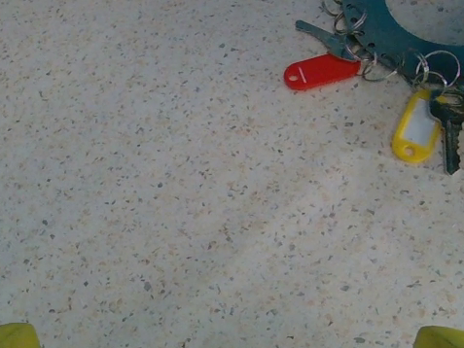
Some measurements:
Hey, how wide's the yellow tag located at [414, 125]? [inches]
approximately 0.9 in
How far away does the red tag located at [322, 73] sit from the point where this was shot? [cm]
approximately 24.0 cm
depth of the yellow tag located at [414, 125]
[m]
approximately 0.220 m
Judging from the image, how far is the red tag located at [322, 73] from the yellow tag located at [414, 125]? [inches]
approximately 2.6 in
